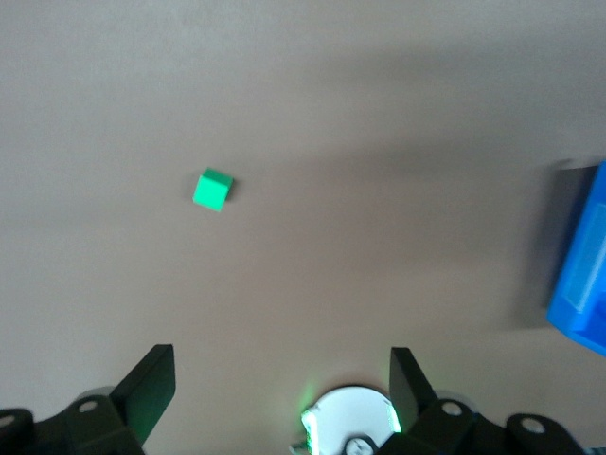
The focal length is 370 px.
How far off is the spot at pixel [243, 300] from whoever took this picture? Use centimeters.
54.3 centimeters.

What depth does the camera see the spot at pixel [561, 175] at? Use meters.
0.457 meters.

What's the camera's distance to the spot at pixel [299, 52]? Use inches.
15.4 inches.

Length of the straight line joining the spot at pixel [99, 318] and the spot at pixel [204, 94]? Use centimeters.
37.8 centimeters.

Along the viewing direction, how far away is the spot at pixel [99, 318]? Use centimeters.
55.4 centimeters.

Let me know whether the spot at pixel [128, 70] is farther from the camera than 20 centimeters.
Yes.

